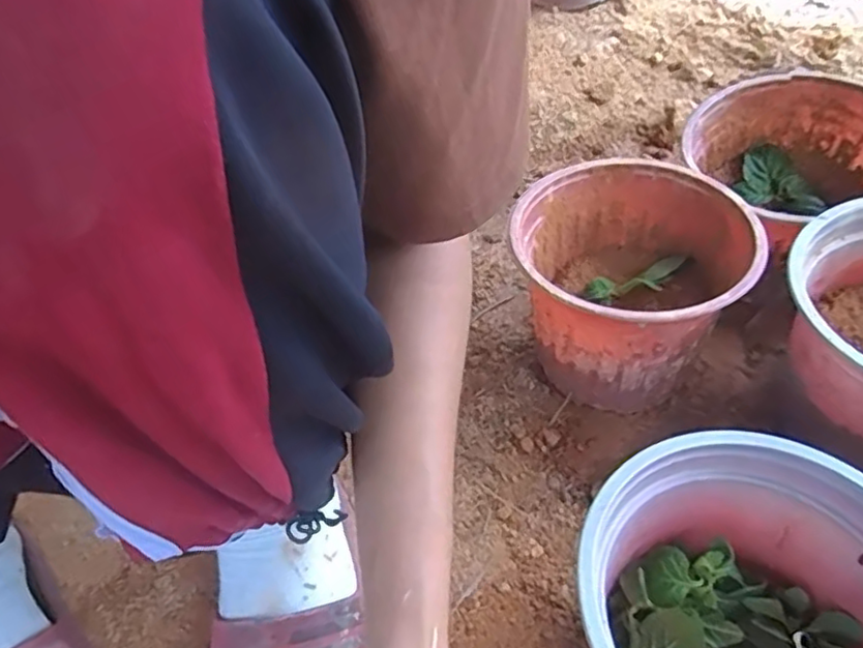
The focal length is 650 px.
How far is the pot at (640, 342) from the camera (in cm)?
51.6
